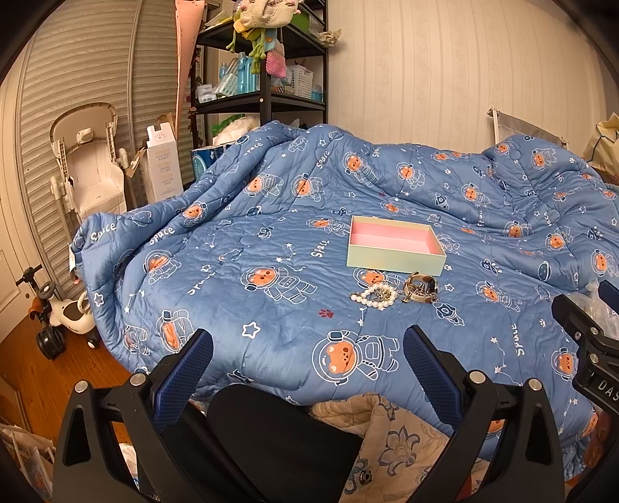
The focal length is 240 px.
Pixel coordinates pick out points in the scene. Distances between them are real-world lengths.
How far is the spot at pixel column 384, row 382 to the spot at pixel column 409, row 255? Reply in plain English.
Measured point to point, the spot at pixel column 384, row 382 and the spot at pixel column 409, row 255 are 25.7 centimetres apart.

how far away is the spot at pixel column 264, row 351 from the camera in this shot
Reply in plain English.
The camera sees the spot at pixel column 264, row 351 at a depth of 29.0 centimetres.

i need the depth for the spot at pixel column 384, row 382
Reply in plain English.
From the lens, the spot at pixel column 384, row 382 is about 24.8 centimetres away.

How long would a straight line from the spot at pixel column 233, row 224 to the spot at pixel column 264, row 351 be? Reply in plain English.
The distance from the spot at pixel column 233, row 224 to the spot at pixel column 264, row 351 is 42.6 centimetres.

